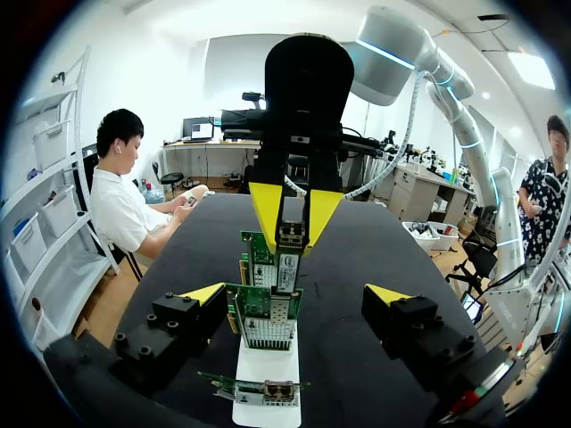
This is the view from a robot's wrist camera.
viewer distance to the silver module near (290, 243) (metres): 0.12
camera depth of the spot at (348, 118) (metres): 2.67
camera depth of the spot at (257, 341) (metres): 0.17
